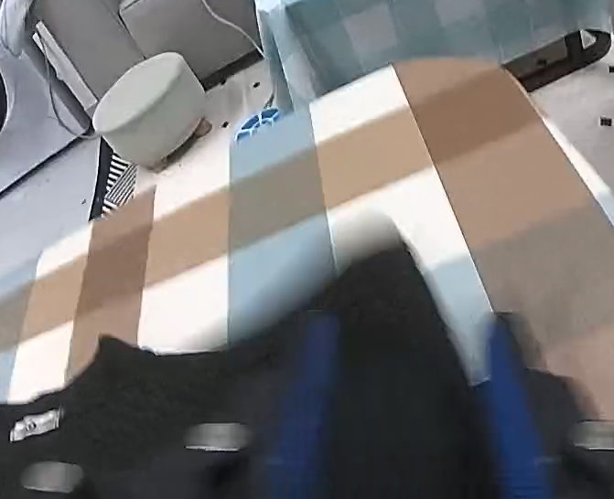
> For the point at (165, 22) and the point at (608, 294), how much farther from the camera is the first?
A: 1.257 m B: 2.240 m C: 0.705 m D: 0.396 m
A
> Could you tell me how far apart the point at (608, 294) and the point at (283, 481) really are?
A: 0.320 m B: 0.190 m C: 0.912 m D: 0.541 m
B
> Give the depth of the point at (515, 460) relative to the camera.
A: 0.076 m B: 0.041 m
A
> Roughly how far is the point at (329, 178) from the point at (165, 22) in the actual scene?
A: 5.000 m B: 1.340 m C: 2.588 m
B
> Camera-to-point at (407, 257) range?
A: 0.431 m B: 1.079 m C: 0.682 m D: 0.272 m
D
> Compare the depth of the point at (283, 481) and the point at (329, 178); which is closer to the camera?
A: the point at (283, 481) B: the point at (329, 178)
A
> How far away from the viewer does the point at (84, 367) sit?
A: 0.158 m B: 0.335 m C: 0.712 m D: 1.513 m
B
